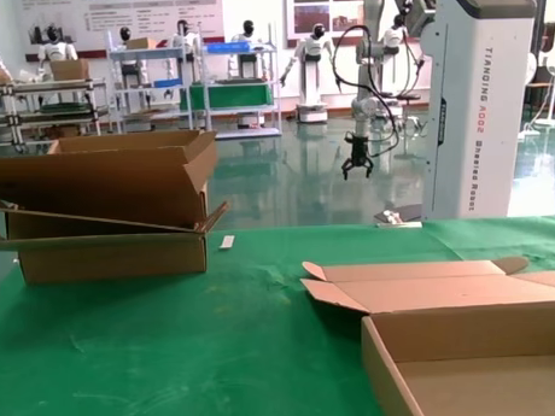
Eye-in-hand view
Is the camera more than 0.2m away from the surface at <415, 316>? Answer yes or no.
Yes.
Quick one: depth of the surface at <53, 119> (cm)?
Around 478.5cm.
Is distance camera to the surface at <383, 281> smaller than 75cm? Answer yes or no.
Yes.
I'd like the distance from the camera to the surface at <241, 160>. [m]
That's 4.645m.
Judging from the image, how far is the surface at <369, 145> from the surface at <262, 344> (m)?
About 4.243m.
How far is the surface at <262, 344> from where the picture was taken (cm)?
49.2cm.
